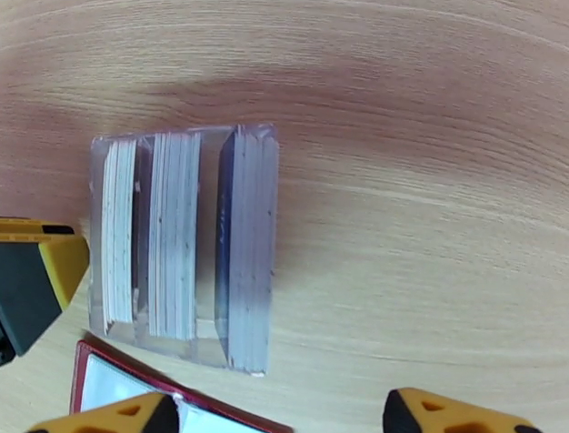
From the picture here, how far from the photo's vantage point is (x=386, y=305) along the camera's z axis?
0.205m

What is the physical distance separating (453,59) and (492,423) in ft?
0.658

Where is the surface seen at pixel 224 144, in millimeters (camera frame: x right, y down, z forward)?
(-23, -28, 145)

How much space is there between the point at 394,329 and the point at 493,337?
6.6cm

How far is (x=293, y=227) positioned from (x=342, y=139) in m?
0.055

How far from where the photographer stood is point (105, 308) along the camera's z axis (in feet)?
0.540

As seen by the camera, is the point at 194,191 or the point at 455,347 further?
the point at 455,347

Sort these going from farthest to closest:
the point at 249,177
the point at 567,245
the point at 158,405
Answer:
the point at 567,245 > the point at 249,177 > the point at 158,405

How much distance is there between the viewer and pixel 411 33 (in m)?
0.200

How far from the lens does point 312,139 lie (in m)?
0.209

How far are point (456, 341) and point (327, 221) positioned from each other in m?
0.106

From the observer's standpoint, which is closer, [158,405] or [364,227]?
[158,405]

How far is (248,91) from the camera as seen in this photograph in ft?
0.696

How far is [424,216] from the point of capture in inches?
7.96

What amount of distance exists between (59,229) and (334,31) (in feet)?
0.669

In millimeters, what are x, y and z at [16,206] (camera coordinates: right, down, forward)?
(-201, -8, 233)

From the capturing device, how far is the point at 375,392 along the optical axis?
0.206 m

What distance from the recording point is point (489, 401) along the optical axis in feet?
0.648

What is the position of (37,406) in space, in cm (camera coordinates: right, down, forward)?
(-20.6, 15.8, 23.6)

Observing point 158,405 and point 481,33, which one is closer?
point 158,405

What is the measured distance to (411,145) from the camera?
0.202 meters

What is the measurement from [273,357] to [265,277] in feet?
0.321

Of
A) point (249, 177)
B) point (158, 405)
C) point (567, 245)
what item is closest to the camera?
point (158, 405)
